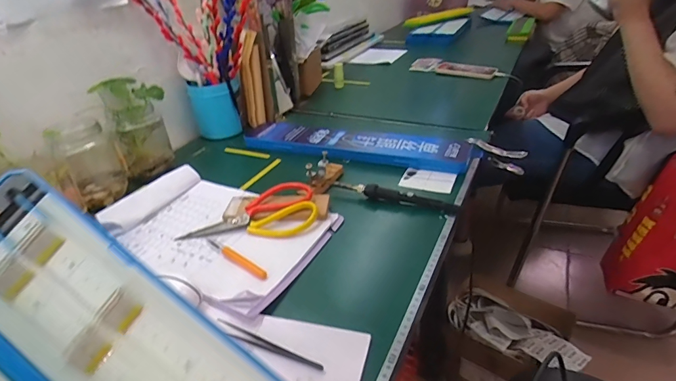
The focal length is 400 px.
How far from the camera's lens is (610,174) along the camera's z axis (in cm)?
97.8

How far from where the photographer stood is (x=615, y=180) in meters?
0.99

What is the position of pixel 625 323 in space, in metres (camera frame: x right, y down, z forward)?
(0.971, 0.449, 1.362)

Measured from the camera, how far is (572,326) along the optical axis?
3.962ft

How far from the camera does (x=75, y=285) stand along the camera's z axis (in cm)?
26.0

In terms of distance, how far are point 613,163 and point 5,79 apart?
122.2cm

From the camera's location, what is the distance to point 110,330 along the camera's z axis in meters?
0.25

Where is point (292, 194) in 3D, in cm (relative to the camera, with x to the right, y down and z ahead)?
(-7.4, 0.7, 65.0)

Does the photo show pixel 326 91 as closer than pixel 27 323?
No

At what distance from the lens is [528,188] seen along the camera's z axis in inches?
42.92

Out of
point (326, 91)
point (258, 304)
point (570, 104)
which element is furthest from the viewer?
point (326, 91)

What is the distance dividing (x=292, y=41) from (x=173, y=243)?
25.60 inches

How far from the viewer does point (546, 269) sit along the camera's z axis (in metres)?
1.50

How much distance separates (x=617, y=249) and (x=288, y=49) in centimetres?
98.3

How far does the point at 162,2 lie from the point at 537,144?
953 millimetres

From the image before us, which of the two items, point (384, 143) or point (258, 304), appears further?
point (384, 143)

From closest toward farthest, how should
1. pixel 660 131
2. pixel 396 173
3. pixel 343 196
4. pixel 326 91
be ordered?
pixel 343 196 < pixel 396 173 < pixel 660 131 < pixel 326 91

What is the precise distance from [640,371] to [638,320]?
255 millimetres

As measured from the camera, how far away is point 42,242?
26.6 cm

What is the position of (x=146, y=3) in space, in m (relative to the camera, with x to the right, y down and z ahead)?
(-0.369, -0.360, 0.777)

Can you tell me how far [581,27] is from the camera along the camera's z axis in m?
1.96

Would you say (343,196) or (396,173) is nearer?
(343,196)

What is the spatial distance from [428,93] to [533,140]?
42.0 cm
